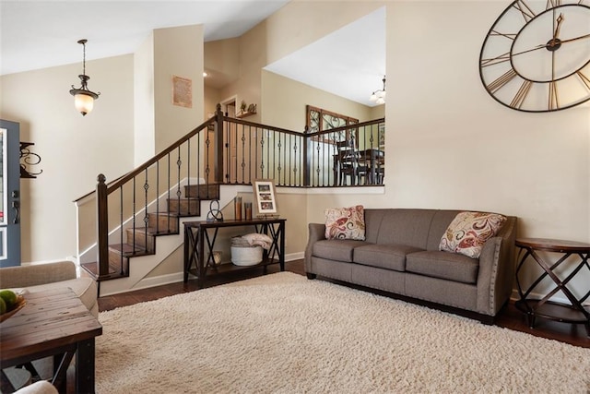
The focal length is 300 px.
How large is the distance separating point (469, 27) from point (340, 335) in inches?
137

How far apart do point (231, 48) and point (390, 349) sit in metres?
6.60

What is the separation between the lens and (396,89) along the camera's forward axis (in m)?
4.02

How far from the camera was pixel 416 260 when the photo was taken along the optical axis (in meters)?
2.78

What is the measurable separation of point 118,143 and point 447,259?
5008 millimetres

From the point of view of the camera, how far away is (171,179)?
15.7ft

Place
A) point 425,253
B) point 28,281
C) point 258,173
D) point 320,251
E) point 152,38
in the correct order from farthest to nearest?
point 258,173 > point 152,38 > point 320,251 > point 425,253 > point 28,281

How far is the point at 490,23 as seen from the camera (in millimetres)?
3184

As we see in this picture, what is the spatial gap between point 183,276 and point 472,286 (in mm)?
3081

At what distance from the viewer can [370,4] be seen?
4.34m

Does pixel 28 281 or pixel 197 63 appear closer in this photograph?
pixel 28 281

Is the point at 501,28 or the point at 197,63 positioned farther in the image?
the point at 197,63

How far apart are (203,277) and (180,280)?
0.50 metres

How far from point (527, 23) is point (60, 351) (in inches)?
169

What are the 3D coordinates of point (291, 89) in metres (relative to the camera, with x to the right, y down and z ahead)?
(-0.07, -2.35, 6.65)

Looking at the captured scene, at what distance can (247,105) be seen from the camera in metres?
6.40

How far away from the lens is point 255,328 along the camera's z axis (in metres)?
2.30

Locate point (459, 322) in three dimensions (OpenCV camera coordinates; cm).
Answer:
(134, 102, 246)

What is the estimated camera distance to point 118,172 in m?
4.93

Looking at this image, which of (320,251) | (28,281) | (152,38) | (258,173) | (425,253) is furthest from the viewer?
(258,173)

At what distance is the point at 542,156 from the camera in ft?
9.46

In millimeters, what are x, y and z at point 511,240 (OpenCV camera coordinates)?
(1919, 385, 2682)

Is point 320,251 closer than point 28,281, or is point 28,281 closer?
point 28,281
